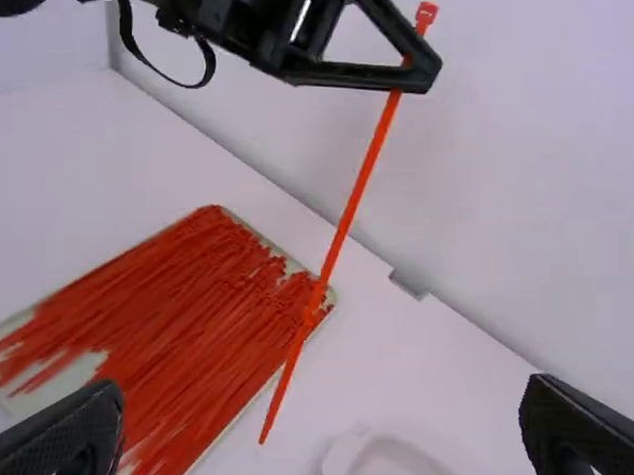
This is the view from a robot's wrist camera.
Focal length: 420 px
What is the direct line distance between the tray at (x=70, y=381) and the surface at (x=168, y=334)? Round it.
11cm
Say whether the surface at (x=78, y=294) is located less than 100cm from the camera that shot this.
Yes
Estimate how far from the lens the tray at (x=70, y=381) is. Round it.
44cm
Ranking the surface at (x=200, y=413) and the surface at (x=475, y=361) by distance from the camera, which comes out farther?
The surface at (x=475, y=361)
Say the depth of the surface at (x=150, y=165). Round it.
71cm
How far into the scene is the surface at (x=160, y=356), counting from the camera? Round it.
48cm
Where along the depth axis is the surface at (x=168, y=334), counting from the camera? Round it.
51cm
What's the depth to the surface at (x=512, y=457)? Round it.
53cm
